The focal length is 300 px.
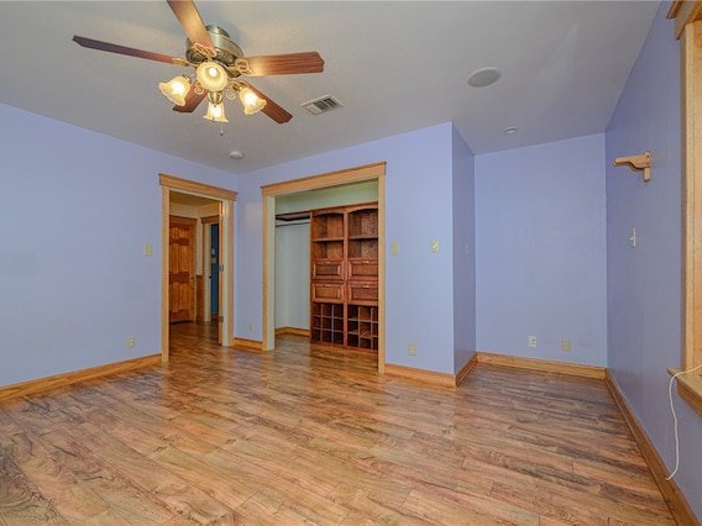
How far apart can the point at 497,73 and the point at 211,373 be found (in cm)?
376

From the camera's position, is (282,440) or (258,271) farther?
(258,271)

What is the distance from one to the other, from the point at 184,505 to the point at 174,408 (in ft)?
3.88

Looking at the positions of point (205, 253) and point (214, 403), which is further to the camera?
point (205, 253)

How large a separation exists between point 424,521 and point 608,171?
345 cm

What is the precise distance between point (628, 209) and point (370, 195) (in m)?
2.93

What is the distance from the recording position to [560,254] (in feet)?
10.9

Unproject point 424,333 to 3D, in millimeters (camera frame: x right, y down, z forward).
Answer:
(736, 714, 3057)

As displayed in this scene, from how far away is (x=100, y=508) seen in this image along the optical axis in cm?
142

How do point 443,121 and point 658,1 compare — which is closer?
point 658,1

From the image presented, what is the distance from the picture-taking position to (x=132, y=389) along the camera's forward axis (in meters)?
2.82

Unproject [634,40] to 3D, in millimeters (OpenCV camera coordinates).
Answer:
(1711, -1347, 1842)

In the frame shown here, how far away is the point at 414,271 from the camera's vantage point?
10.3 ft

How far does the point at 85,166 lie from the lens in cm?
311

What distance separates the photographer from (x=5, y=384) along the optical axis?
8.54 feet

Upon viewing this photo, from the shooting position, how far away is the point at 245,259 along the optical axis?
4523 mm

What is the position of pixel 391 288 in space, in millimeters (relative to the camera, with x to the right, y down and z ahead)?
(429, 273, 3272)

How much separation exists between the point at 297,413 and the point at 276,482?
768 millimetres

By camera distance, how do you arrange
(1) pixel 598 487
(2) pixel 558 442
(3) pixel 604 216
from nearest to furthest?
(1) pixel 598 487 → (2) pixel 558 442 → (3) pixel 604 216

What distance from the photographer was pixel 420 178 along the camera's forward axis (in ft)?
10.1

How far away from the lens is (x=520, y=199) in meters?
3.54

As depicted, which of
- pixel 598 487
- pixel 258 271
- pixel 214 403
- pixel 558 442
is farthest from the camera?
pixel 258 271

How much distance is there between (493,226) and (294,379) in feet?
9.45
